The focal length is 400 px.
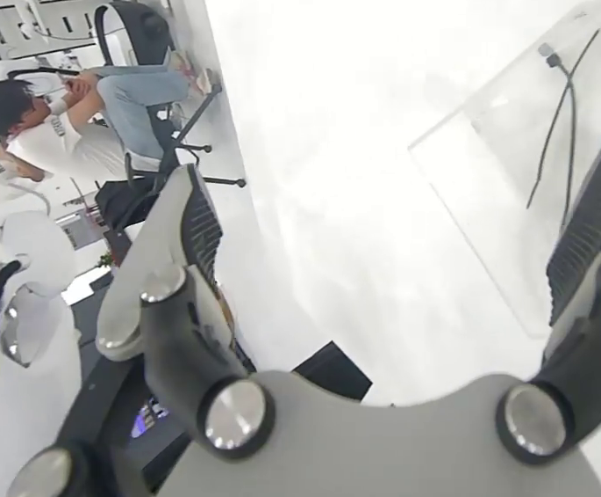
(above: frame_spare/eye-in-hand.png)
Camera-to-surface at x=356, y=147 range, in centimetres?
approximately 25.6cm
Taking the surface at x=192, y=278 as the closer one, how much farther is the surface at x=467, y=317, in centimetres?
approximately 15.0cm
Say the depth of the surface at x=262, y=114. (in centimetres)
approximately 35.3cm
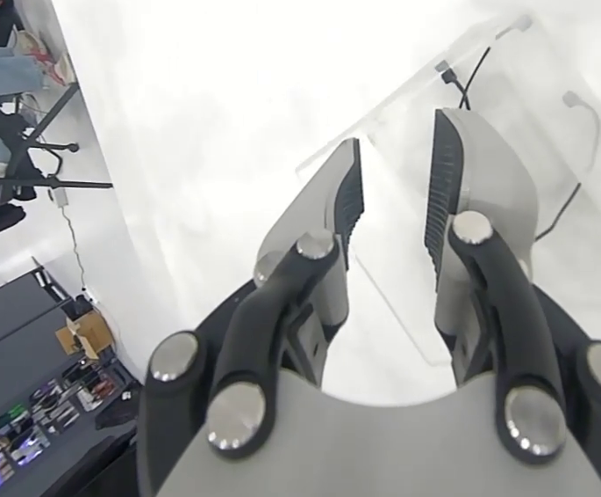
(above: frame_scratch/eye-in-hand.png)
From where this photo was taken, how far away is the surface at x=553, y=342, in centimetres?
approximately 6.6cm
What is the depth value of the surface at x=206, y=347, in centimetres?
approximately 8.4cm
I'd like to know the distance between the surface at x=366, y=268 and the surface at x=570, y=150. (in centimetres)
approximately 12.8cm
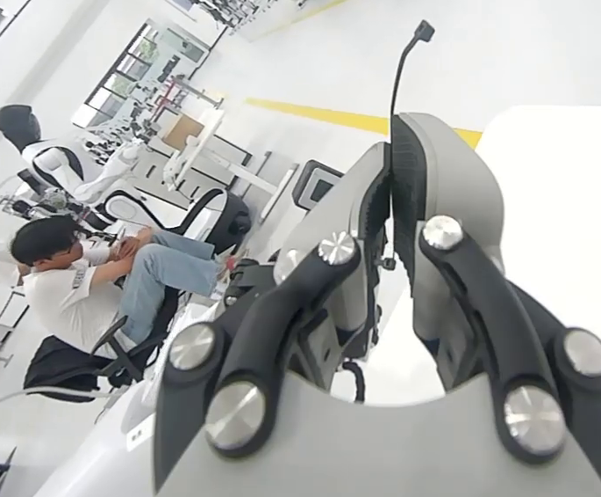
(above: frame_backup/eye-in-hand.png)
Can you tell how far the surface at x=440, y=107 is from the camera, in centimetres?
approximately 172.9cm
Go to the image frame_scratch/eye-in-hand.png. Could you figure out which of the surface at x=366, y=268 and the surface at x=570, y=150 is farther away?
the surface at x=366, y=268
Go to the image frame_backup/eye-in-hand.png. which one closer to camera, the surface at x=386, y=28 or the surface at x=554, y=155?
the surface at x=554, y=155
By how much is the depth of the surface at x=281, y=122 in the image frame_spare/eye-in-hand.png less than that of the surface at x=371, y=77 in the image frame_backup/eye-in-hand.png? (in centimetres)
212.1cm
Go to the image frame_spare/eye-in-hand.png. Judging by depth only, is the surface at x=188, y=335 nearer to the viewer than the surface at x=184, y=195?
yes
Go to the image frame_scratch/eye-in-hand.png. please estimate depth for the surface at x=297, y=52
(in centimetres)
approximately 16.9cm
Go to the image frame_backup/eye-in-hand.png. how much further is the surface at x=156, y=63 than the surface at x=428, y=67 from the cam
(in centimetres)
approximately 407.3cm
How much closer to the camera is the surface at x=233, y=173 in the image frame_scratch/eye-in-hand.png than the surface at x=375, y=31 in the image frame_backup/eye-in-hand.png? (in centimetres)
243.5cm
